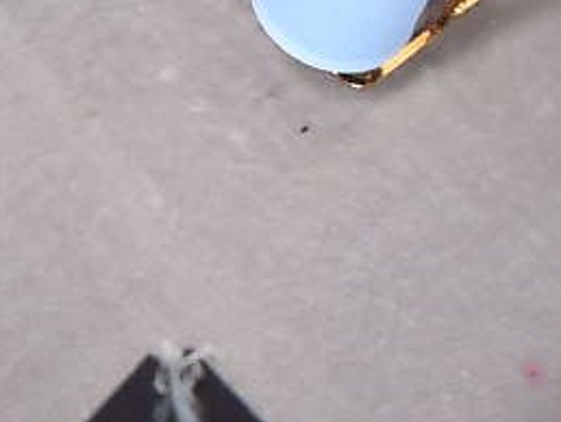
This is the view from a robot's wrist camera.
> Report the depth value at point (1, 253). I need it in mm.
439 mm.
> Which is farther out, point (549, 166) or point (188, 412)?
Point (549, 166).
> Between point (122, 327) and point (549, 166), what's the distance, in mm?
234 mm.
